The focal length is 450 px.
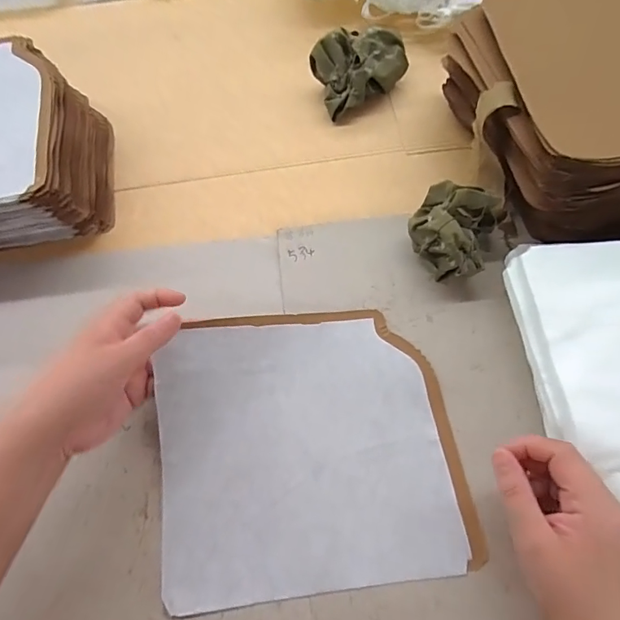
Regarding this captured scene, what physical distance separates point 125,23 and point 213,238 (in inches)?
16.18

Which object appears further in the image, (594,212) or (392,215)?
(392,215)

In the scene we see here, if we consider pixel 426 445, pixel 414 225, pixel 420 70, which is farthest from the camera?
pixel 420 70

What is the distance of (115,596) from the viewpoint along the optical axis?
32.9 centimetres

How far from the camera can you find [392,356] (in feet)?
1.30

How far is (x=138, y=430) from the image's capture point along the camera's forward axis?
0.39 m

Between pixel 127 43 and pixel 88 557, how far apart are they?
0.63 meters

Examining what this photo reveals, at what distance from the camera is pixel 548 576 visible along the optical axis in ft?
0.90

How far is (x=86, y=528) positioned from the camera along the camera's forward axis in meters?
0.35

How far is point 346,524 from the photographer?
13.28 inches

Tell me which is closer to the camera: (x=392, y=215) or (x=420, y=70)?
(x=392, y=215)

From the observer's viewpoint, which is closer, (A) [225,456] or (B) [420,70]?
(A) [225,456]

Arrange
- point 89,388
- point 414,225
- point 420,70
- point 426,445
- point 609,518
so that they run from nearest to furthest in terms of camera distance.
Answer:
point 609,518 → point 89,388 → point 426,445 → point 414,225 → point 420,70

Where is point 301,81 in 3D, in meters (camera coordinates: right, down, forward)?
(-0.011, -0.285, 0.556)

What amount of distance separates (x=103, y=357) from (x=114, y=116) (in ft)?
1.22

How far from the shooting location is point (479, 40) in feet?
1.41

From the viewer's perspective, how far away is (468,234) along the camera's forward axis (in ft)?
1.30

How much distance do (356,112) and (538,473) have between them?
419 mm

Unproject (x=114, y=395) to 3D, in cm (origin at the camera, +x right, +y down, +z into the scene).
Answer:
(-14.6, 6.4, 33.2)

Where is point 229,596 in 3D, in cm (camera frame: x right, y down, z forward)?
(-5.8, 20.7, 32.2)

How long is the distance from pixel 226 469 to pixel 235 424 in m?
0.04

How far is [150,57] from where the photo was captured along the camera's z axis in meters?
0.60

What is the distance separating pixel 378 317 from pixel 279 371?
0.342 feet
